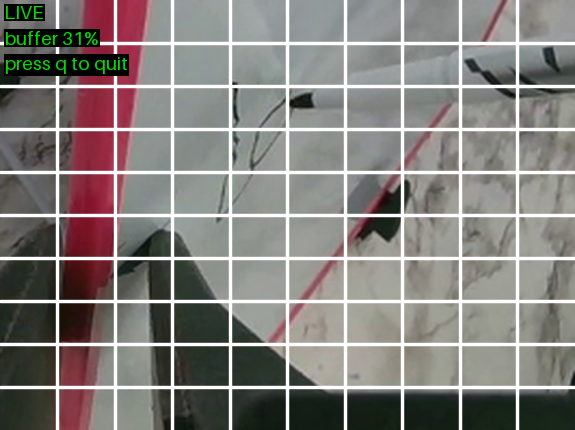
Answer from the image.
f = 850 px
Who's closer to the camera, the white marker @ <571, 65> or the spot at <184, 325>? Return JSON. {"result": "spot at <184, 325>"}
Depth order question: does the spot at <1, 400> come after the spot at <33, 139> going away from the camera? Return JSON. {"result": false}
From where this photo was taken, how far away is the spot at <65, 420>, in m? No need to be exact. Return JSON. {"result_m": 0.15}
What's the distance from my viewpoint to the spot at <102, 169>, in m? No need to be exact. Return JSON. {"result_m": 0.11}
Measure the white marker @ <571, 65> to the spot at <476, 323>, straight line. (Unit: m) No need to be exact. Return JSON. {"result_m": 0.37}
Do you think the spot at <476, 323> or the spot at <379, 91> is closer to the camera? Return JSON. {"result": "spot at <379, 91>"}
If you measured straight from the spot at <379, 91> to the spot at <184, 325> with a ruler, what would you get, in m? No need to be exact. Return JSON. {"result_m": 0.08}
